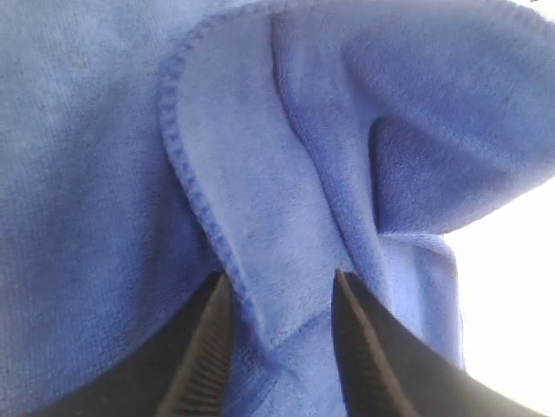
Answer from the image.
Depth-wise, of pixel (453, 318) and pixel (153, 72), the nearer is pixel (153, 72).
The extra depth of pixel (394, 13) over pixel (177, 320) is 0.087m.
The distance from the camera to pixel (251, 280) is 0.138m.
